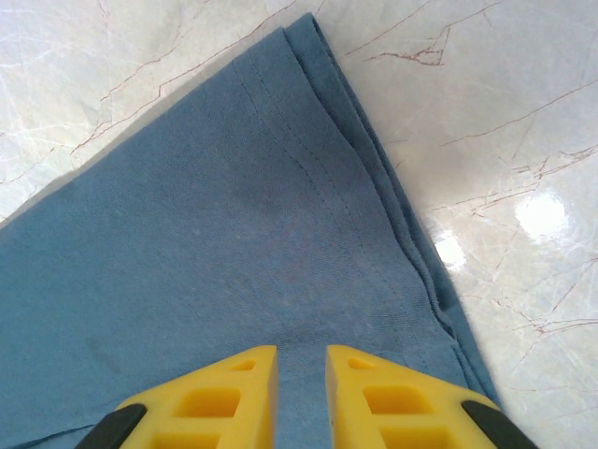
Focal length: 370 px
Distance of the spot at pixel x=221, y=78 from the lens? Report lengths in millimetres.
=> 119 millimeters
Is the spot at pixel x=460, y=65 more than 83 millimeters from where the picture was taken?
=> Yes
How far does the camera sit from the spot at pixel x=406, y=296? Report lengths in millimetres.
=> 132 millimeters
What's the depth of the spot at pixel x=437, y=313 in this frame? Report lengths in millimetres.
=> 130 millimeters
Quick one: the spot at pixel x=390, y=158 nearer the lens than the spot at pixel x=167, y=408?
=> No
